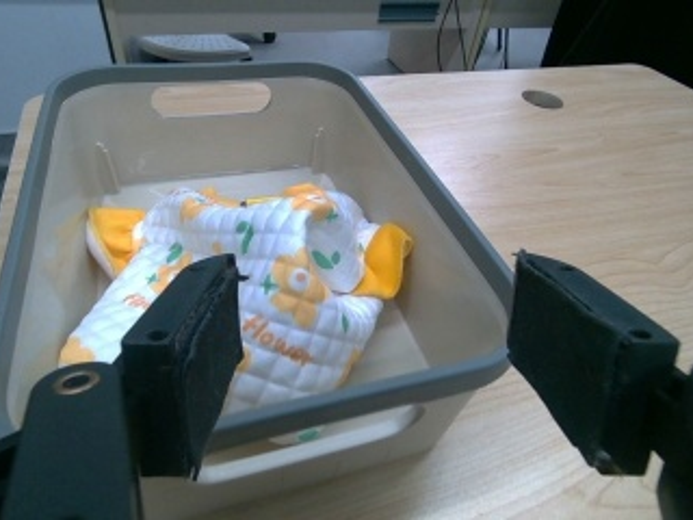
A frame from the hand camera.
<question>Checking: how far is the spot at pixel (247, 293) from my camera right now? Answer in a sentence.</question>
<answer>The camera is separated from the spot at pixel (247, 293) by 19.1 centimeters.</answer>
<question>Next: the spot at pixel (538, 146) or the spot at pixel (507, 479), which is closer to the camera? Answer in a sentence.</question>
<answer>Measured from the camera, the closer of the spot at pixel (538, 146) and the spot at pixel (507, 479) is the spot at pixel (507, 479).</answer>
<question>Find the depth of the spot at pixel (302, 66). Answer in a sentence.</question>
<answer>The camera's distance to the spot at pixel (302, 66) comes out to 33.7 centimeters.</answer>
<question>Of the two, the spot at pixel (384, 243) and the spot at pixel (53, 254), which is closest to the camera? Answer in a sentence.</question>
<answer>Measured from the camera, the closer of the spot at pixel (384, 243) and the spot at pixel (53, 254) is the spot at pixel (53, 254).</answer>
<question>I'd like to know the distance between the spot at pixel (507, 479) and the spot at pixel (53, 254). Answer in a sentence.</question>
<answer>Taking depth into account, the spot at pixel (507, 479) and the spot at pixel (53, 254) are 24.0 centimeters apart.</answer>
